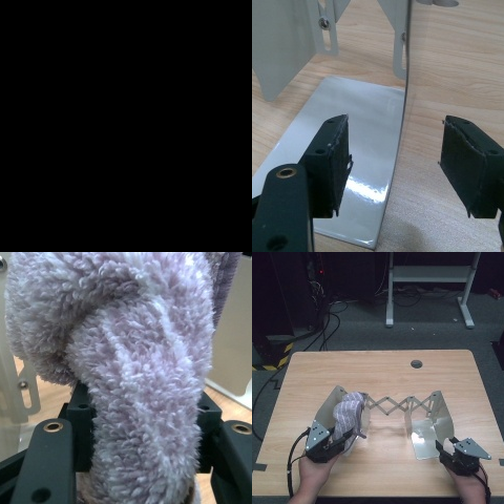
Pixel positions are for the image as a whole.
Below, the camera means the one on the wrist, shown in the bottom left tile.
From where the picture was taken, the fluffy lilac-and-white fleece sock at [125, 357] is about 0.074 metres away.
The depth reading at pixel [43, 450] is 0.061 metres.
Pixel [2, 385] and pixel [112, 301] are 0.152 metres apart.
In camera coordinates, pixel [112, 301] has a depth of 0.079 metres.
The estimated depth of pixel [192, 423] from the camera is 0.076 metres.
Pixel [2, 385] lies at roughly 0.188 metres from the camera.
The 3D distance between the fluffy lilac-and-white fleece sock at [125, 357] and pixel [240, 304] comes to 0.194 metres.
